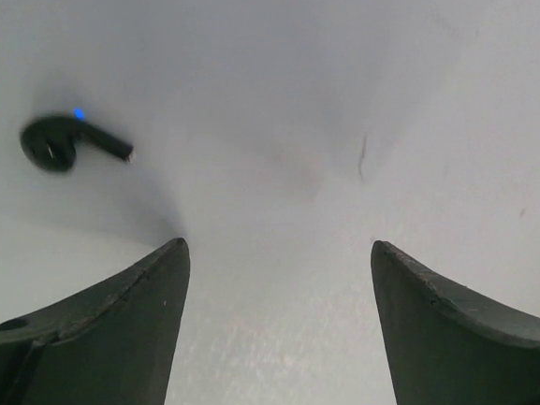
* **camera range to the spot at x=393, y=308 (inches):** 5
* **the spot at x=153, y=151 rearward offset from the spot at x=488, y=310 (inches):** 2
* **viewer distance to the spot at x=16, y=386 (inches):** 2
